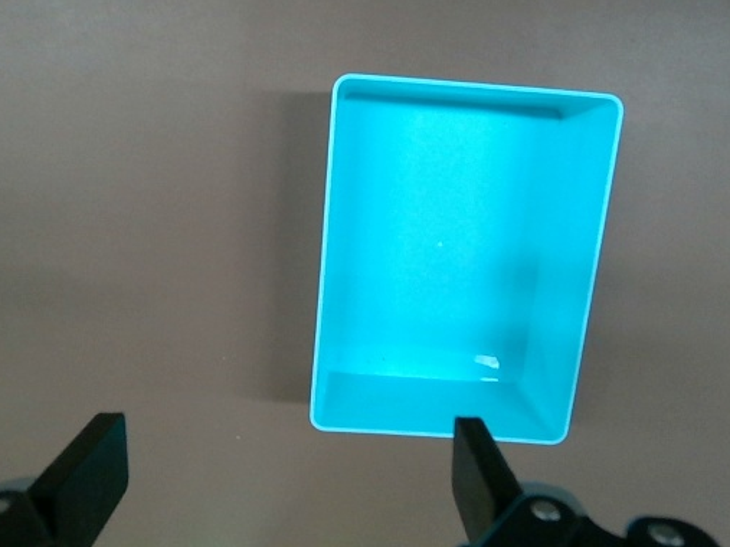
Does the turquoise bin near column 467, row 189 lie left or right of the jaws? -> Right
Depth reading at the turquoise bin? -> 57.1 cm
